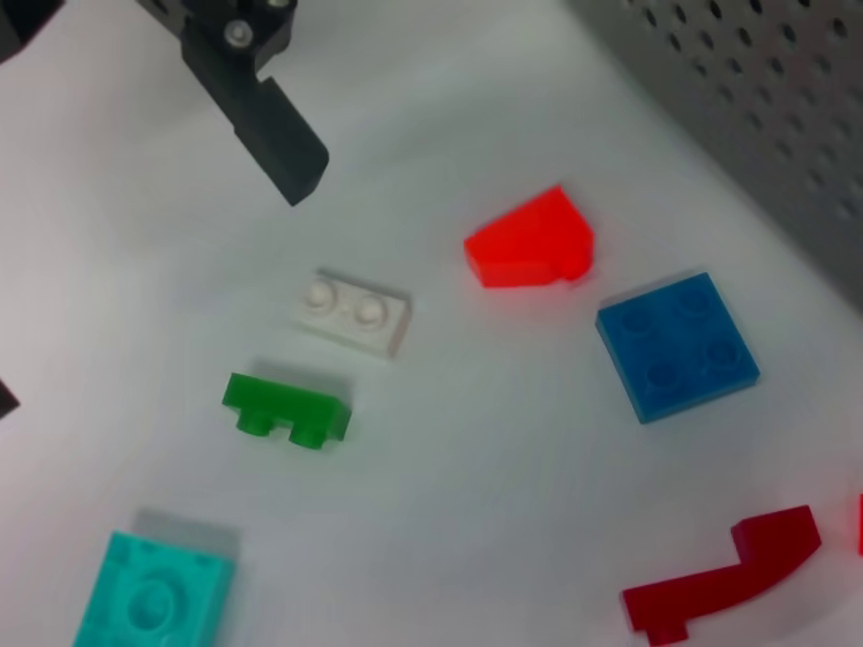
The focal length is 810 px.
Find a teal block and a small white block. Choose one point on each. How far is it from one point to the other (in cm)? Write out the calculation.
Teal block: pixel (159, 593), depth ≈ 20.8 cm
Small white block: pixel (367, 320), depth ≈ 23.0 cm
Difference in the image plane ≈ 8.6 cm
Depth difference = 23.0 - 20.8 = 2.2 cm
Straight-line distance = √(difference in the image plane² + depth difference²) = √(8.6² + 2.2²) = 8.9 cm
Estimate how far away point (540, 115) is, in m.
0.256
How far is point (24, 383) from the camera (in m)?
0.246
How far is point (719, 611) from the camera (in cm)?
18.6
